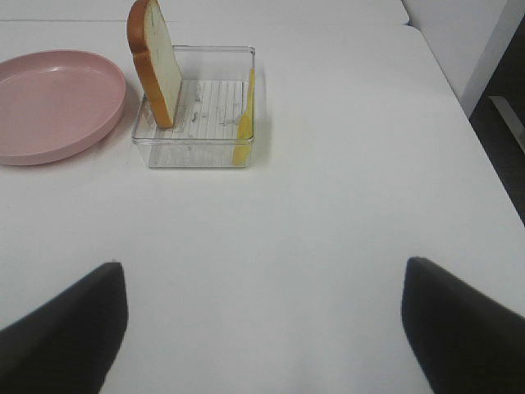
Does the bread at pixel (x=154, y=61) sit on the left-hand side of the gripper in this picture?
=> yes
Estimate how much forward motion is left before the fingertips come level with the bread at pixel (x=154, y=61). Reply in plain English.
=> Projected onto the approach axis, the distance from the fingertips to the bread at pixel (x=154, y=61) comes to 37.2cm.
